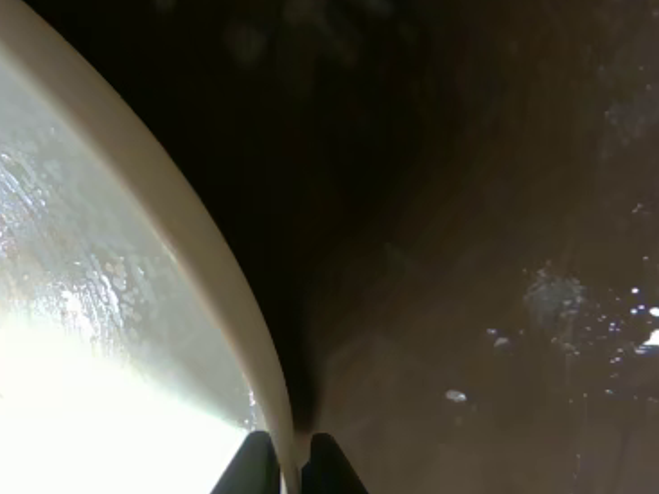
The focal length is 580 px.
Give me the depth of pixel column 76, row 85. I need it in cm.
7.3
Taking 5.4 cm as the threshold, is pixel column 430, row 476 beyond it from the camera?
Yes
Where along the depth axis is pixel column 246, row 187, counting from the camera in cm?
8.3
